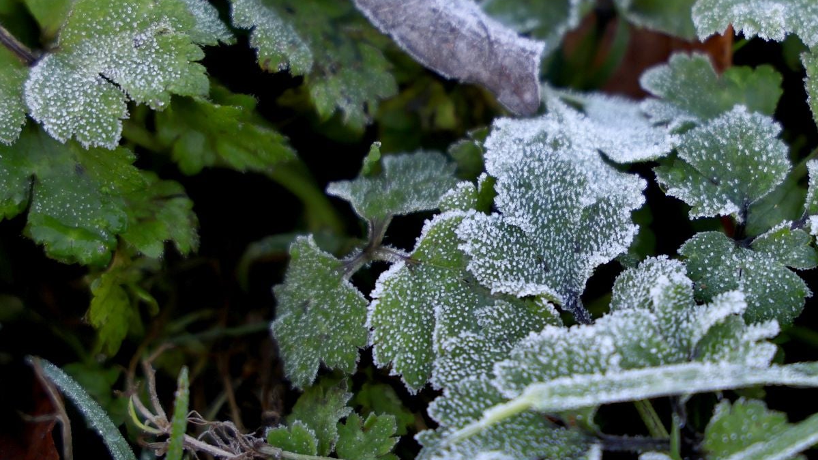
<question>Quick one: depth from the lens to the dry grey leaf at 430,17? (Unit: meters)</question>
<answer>About 0.173 meters from the camera.</answer>
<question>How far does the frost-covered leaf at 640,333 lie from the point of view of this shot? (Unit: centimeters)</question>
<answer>It's 14.2 centimeters away.</answer>
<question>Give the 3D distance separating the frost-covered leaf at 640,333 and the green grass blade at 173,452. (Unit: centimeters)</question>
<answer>I get 6.3 centimeters.</answer>
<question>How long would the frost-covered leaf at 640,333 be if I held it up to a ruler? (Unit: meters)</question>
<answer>Estimated 0.034 meters.</answer>
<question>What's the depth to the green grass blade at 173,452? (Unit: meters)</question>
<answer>0.151 meters.</answer>
